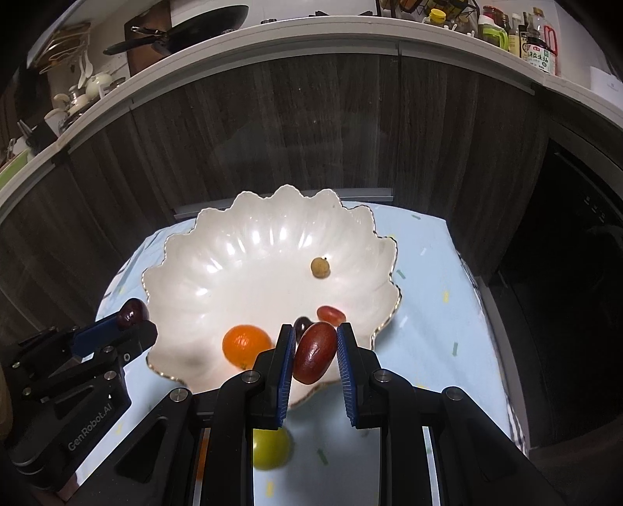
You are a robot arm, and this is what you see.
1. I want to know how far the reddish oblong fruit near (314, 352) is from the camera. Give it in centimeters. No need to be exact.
11 centimeters
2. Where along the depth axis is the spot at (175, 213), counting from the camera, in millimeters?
587 millimeters
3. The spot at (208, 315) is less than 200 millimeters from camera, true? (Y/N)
N
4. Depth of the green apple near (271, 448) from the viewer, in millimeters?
141 millimeters
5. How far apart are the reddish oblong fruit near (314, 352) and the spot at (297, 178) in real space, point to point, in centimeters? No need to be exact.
48 centimeters
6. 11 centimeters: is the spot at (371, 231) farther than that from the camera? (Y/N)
Y
